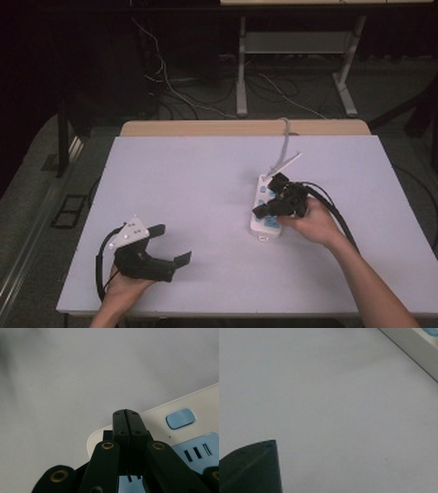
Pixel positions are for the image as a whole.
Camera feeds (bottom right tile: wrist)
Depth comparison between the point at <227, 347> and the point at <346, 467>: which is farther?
The point at <227, 347>
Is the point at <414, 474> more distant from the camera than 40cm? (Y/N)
N
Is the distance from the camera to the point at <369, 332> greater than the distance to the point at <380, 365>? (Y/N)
Y
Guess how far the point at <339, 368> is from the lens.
27.4cm
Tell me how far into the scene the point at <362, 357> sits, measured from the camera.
29.0cm
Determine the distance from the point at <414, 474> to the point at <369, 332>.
19.2cm
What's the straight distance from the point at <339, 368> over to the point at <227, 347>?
9.7cm
